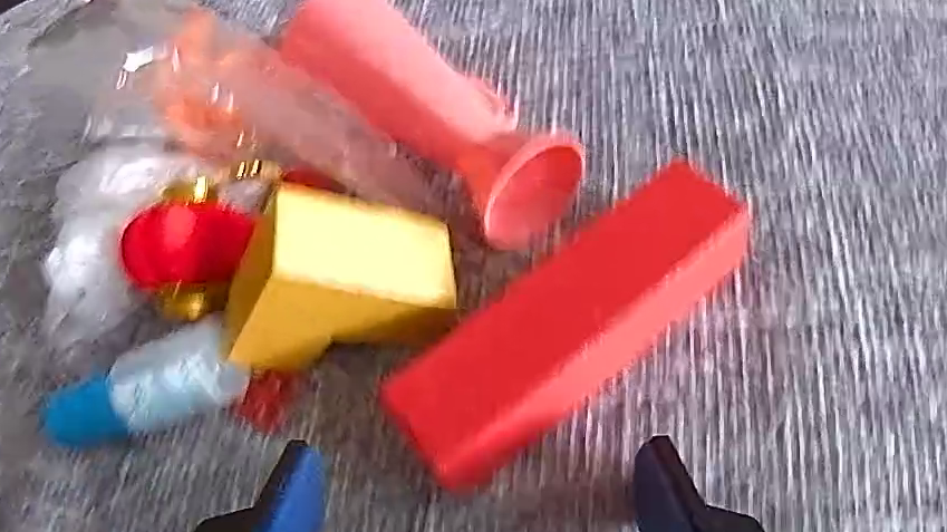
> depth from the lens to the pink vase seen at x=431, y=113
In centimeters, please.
It's roughly 15.5 cm from the lens.
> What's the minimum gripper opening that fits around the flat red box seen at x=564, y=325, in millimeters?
About 27 mm, judging by the image.
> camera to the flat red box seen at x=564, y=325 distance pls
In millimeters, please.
Approximately 123 mm.
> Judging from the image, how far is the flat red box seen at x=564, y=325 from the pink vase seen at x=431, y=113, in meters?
Straight line: 0.062 m.
